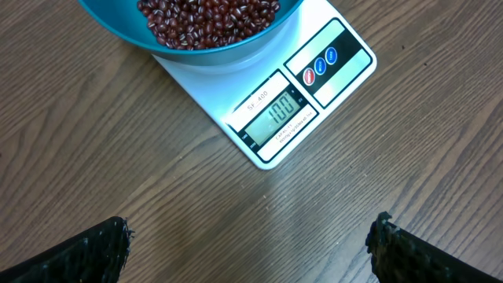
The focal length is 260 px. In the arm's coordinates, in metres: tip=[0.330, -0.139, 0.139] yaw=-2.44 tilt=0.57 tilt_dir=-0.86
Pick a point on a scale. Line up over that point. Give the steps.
Scale: at (268, 95)
Where the gripper would land: (252, 195)
Offset right in the picture: about 0.014 m
Offset up in the picture: about 0.089 m
Picture right, in the arm's axes = (cos(yaw), sin(yaw)) = (cos(-2.44), sin(-2.44)) = (-0.764, -0.645)
Picture up, in the arm's axes = (-sin(yaw), cos(yaw)) = (0.645, -0.764)
Move = offset right * picture right + offset up * picture up = 0.014 * (-0.764, -0.645) + 0.089 * (0.645, -0.764) = (0.047, -0.077) m
New position = tip + move = (0.330, -0.139) + (0.047, -0.077) = (0.377, -0.216) m
Distance to move = sqrt(0.047^2 + (-0.077)^2) = 0.090 m
Already lined up (within 0.02 m)? 0.090 >= 0.02, so no
